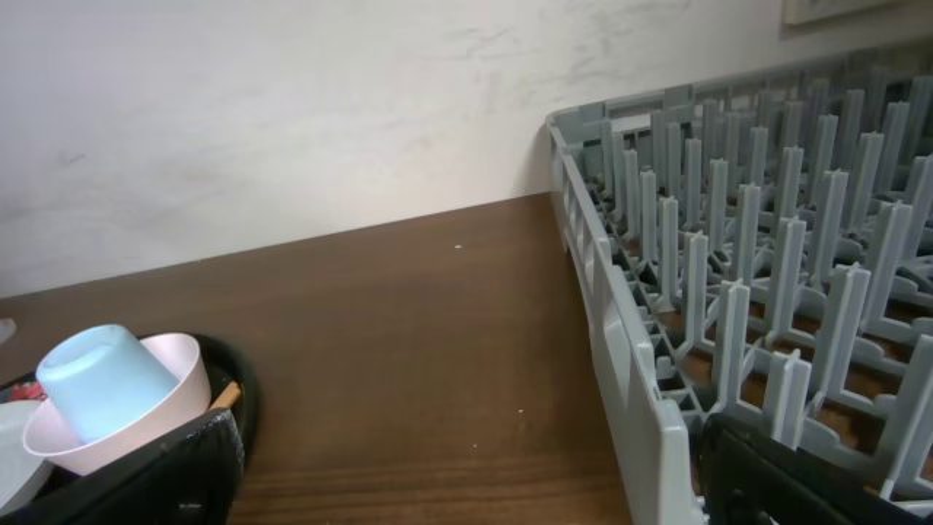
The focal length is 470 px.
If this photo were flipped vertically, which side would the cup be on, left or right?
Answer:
Left.
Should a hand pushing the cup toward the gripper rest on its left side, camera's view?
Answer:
Yes.
